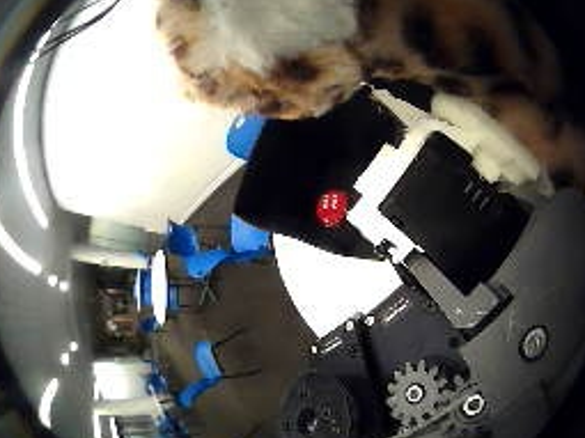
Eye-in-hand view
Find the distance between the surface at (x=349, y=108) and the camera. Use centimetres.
30.7cm
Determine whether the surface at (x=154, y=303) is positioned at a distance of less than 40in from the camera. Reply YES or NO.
NO
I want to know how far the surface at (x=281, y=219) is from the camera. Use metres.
0.496m
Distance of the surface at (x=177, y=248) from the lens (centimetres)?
156.4cm
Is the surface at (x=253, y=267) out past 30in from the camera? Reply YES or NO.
YES
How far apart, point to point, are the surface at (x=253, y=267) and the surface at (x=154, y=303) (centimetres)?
146.9cm
